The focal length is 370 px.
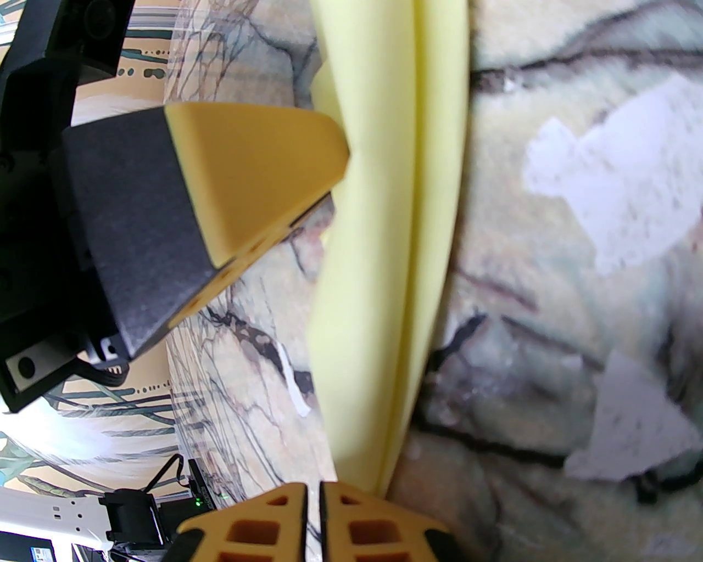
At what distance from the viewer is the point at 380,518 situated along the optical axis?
65 millimetres

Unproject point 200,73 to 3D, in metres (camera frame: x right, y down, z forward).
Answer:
(-0.094, -0.168, 0.246)

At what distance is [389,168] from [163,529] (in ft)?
1.495

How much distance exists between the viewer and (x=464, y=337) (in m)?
0.063

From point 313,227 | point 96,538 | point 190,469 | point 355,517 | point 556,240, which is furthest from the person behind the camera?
point 190,469

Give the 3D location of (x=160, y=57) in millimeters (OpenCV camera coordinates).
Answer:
(-293, -419, 532)

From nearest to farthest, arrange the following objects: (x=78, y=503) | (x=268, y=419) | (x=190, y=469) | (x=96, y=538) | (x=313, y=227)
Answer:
(x=313, y=227)
(x=268, y=419)
(x=96, y=538)
(x=78, y=503)
(x=190, y=469)

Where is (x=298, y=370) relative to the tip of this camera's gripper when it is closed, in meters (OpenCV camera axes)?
(-0.009, -0.019, 0.035)

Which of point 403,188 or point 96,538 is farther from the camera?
point 96,538

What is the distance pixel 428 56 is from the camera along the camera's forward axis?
57 millimetres

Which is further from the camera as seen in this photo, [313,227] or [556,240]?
[313,227]

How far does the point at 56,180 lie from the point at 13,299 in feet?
0.107

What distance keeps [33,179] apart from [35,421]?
0.719 metres

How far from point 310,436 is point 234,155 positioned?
97 millimetres

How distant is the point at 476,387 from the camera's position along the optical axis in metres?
0.060

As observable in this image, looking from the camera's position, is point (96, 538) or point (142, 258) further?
point (96, 538)

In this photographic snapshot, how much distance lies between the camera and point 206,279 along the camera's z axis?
6.9cm

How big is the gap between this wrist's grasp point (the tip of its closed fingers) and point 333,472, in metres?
0.024

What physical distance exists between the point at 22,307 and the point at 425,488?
0.346ft

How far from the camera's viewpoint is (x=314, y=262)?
0.109 metres

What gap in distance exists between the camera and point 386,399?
0.076 m

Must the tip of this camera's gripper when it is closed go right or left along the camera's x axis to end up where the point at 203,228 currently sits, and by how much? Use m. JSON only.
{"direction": "left", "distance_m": 0.024}

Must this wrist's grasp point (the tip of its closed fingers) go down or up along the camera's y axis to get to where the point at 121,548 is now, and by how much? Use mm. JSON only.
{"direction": "down", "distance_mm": 246}

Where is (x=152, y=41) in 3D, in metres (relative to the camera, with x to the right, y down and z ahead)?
(-0.310, -0.453, 0.515)

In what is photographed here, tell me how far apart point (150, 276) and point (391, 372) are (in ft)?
0.176

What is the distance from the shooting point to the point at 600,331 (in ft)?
0.129

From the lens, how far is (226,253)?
0.220ft
